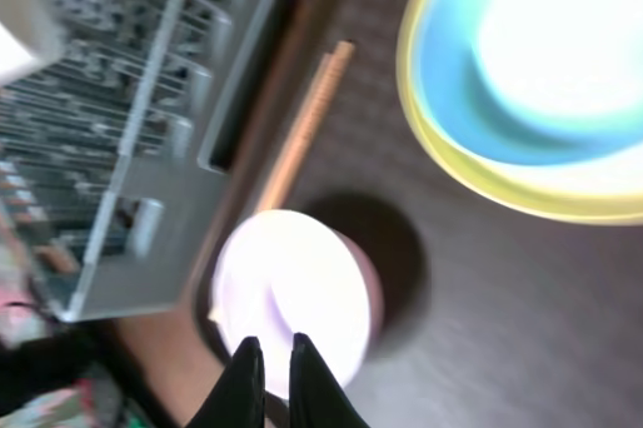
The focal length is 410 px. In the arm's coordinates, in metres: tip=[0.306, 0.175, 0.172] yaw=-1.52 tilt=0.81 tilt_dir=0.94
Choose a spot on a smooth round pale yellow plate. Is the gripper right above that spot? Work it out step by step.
Smooth round pale yellow plate: at (626, 209)
Where the gripper would land: (468, 293)
Gap right in the picture ≈ 0.070 m
Gap up in the picture ≈ 0.044 m
Picture right, in the arm's axes = (cos(yaw), sin(yaw)) = (cos(-1.52), sin(-1.52)) = (0.051, -0.999)
Picture up, in the arm's axes = (-sin(yaw), cos(yaw)) = (0.999, 0.051)
Move = gap right * picture right + gap up * picture up = 0.070 * (0.051, -0.999) + 0.044 * (0.999, 0.051) = (0.048, -0.068) m
Target = tip + move = (0.306, 0.175) + (0.048, -0.068) = (0.354, 0.107) m
Length of the move = sqrt(0.048^2 + (-0.068)^2) = 0.083 m
Lined up (within 0.02 m)? 0.083 >= 0.02, so no
